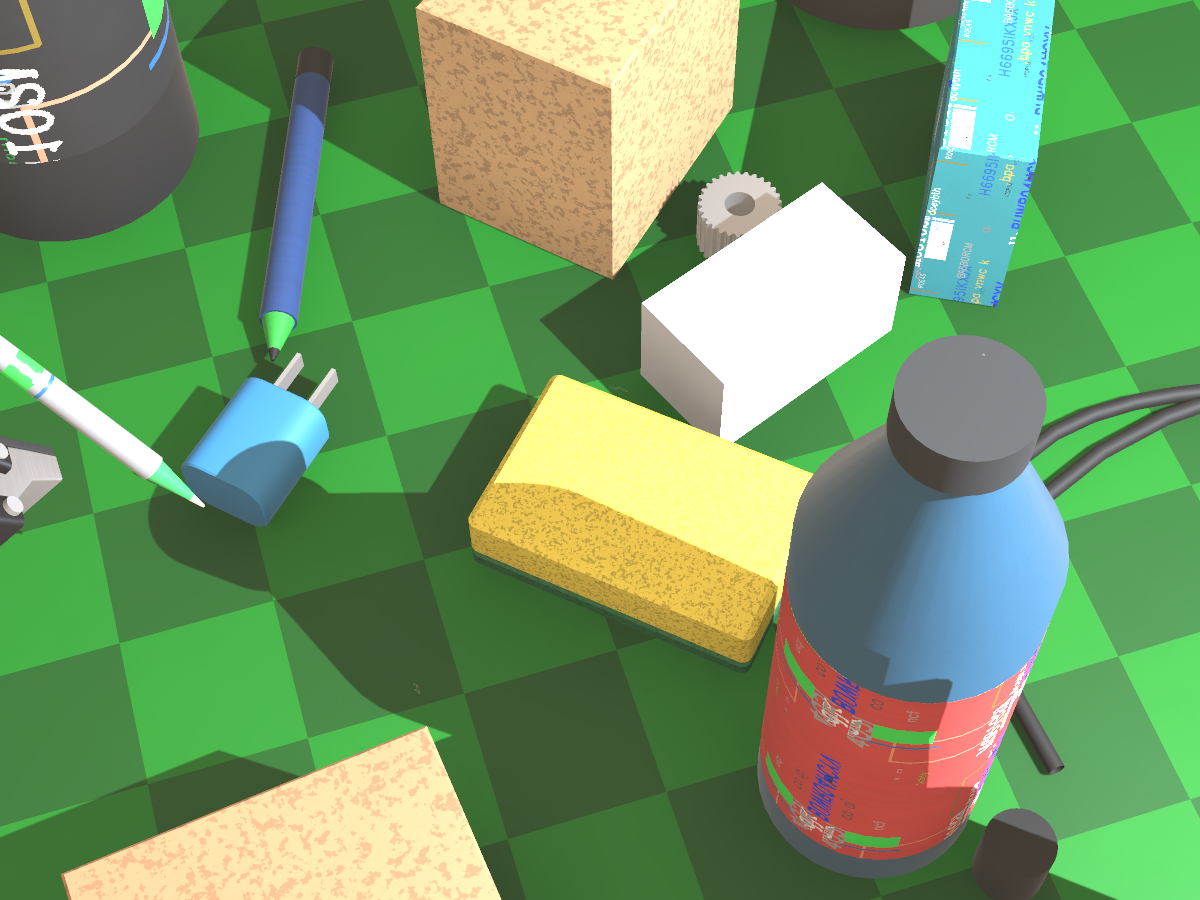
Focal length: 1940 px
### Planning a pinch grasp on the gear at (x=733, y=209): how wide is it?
~27 mm

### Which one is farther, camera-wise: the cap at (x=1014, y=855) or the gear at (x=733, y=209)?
the gear

